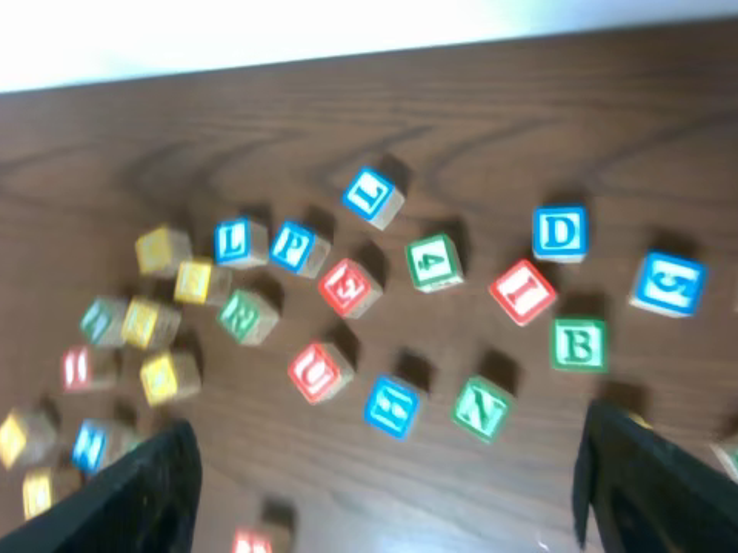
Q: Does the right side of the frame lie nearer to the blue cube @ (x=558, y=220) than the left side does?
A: yes
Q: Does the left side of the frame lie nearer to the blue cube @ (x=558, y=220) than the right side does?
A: no
